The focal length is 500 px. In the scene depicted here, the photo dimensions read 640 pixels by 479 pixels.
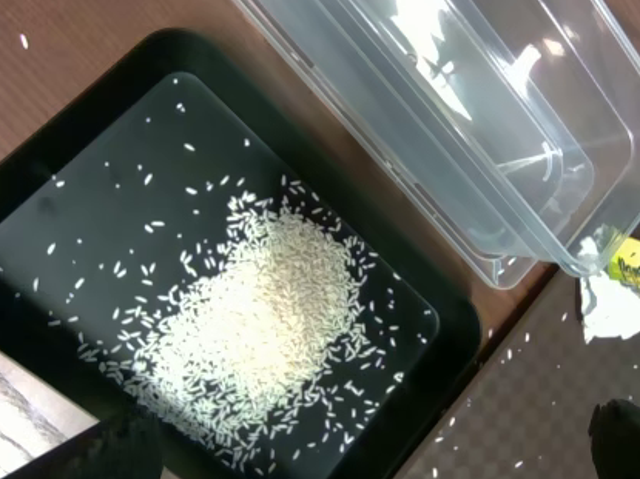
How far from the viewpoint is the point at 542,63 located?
1.148 ft

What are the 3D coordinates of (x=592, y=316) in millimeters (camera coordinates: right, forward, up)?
(211, 365, -60)

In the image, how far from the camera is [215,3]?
12.84 inches

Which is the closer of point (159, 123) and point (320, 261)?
point (159, 123)

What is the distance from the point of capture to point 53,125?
0.29m

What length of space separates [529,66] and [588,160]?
0.09 meters

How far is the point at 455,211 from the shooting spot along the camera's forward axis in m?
0.34

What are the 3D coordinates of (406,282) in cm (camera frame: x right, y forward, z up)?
(6.2, 35.1, -3.1)

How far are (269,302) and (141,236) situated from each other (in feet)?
0.28

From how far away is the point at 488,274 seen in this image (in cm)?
36.5

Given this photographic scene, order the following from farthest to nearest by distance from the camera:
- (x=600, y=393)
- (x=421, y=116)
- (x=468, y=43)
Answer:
(x=600, y=393)
(x=468, y=43)
(x=421, y=116)

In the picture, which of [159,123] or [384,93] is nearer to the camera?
[384,93]

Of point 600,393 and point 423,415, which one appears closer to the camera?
point 423,415

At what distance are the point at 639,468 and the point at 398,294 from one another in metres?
0.28

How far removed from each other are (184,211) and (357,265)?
116 millimetres

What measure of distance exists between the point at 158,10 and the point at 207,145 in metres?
0.09

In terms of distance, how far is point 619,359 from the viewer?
400mm

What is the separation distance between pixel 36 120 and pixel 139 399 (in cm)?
16.9

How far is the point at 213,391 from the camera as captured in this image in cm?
31.4

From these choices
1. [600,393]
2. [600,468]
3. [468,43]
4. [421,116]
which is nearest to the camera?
[600,468]

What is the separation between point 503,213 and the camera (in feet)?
0.91

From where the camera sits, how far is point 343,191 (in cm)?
34.1

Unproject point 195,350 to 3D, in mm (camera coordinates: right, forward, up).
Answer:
(-75, 311, -67)
